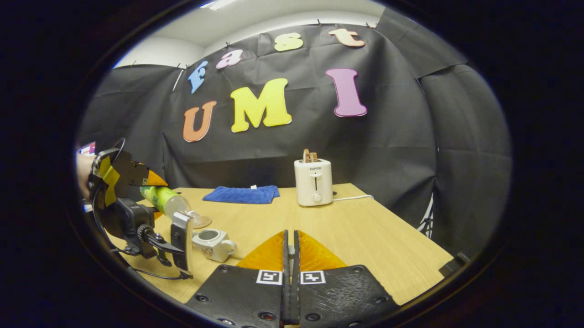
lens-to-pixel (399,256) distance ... 17.8 cm.
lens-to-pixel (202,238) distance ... 22.5 cm.
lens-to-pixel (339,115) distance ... 62.5 cm.
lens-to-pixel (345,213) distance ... 42.9 cm.
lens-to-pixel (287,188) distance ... 80.7 cm.
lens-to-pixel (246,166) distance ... 82.5 cm.
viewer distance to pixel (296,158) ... 75.2 cm.
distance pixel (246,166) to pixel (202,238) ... 63.9 cm.
